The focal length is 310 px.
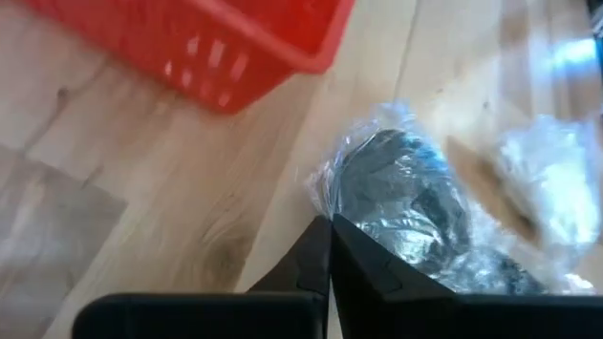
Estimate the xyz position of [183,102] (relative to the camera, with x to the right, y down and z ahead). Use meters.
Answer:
(-0.045, -0.026, 0.120)

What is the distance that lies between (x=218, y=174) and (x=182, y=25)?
0.178ft

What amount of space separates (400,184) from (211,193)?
3.38 inches

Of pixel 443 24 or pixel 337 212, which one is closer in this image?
pixel 337 212

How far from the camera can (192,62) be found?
0.307 feet

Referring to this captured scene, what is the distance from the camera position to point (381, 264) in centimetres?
6.9

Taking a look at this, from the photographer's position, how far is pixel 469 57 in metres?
0.232

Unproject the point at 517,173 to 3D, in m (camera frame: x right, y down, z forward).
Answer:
(0.128, 0.002, 0.181)

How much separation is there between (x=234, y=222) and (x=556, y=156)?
191 mm

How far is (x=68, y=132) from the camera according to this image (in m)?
0.099

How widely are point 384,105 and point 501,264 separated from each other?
0.105 meters

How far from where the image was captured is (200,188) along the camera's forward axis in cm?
11.2

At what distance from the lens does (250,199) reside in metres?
0.119

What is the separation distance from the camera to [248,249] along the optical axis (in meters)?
0.113

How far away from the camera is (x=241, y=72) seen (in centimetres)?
8.8

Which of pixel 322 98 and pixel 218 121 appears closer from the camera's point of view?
pixel 218 121

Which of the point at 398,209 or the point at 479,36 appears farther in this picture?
the point at 479,36

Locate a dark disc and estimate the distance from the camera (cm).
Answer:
(403, 202), 14.2 cm
